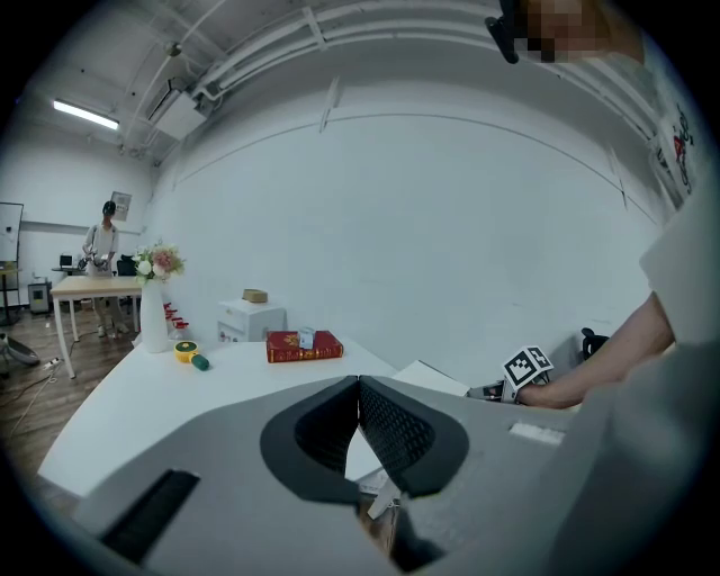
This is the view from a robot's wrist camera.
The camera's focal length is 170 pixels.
Which has the larger distance to the camera, the point at (437, 147) or the point at (325, 173)? -> The point at (325, 173).
Which has the larger distance to the camera, the point at (309, 281) or the point at (201, 251)? -> The point at (201, 251).
Which has the larger distance to the camera, the point at (325, 309) or the point at (452, 263)? -> The point at (325, 309).
Give the depth of the point at (342, 168) relative to the camera. No need to be exact. -> 922 millimeters.
Measure the straight-line distance from the point at (309, 281) to the point at (325, 309). No need to be exact. -> 194 millimeters.
